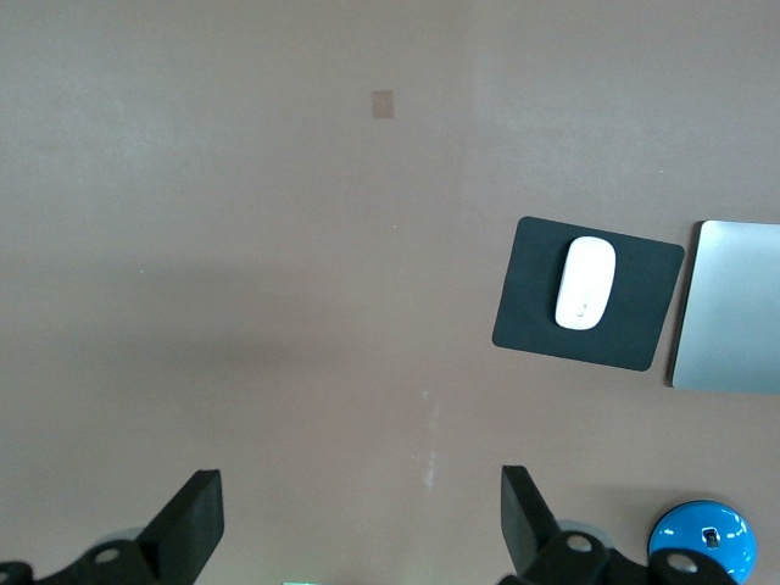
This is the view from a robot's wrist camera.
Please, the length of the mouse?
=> Roughly 111 mm.
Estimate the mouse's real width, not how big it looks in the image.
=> Approximately 60 mm.
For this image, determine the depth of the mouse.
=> 553 mm or so.
